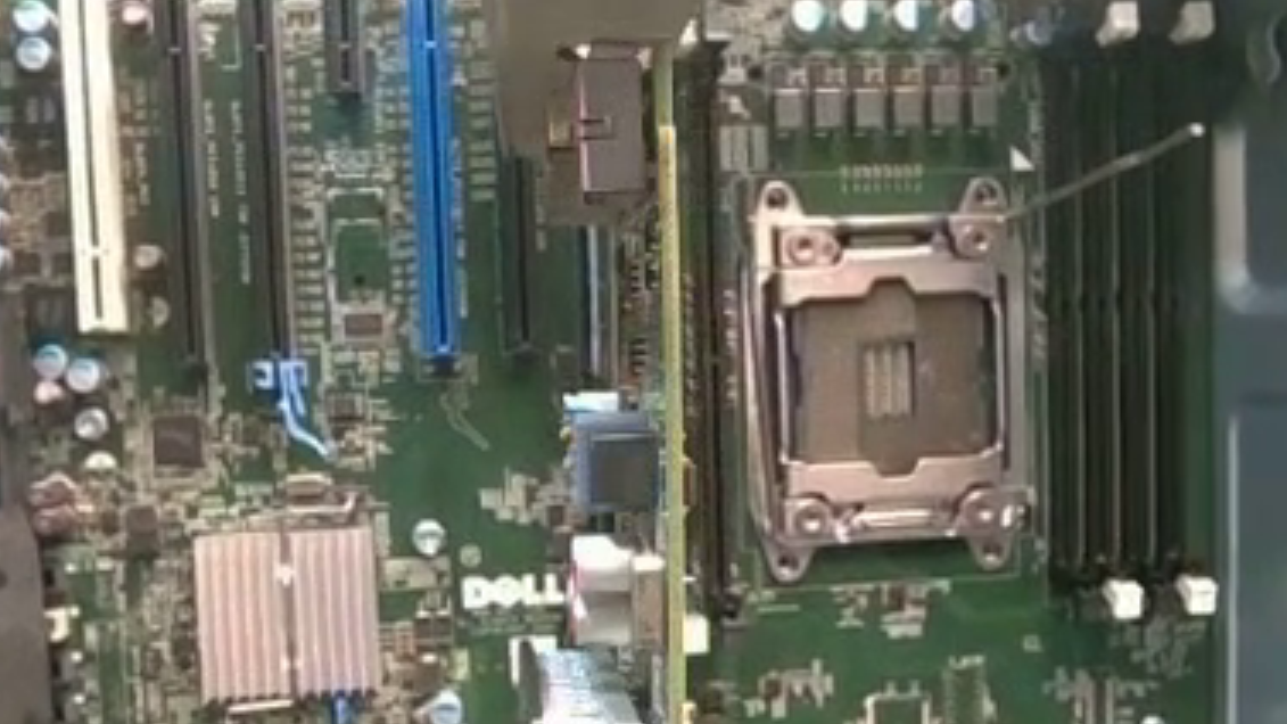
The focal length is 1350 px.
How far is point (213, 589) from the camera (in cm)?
33.6
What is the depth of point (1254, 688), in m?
0.352
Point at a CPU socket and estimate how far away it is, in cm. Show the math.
Location: (889, 343)
Opposite edges: (882, 216), (891, 541)
Size in the image = √((891 - 882)² + (541 - 216)²) = 325 px
True size ≈ 8.4 cm
Depth = focal length × true size / size in the image = 1350 × 8.4 / 325 = 34.9 cm
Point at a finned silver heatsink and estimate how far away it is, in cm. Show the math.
Location: (281, 595)
Opposite edges: (200, 618), (377, 609)
Size in the image = √((377 - 200)² + (618 - 609)²) = 177 px
True size ≈ 4.4 cm
Depth = focal length × true size / size in the image = 1350 × 4.4 / 177 = 33.6 cm
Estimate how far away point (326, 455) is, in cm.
33.9
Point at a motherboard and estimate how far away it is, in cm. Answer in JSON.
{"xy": [343, 391], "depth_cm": 33.9}
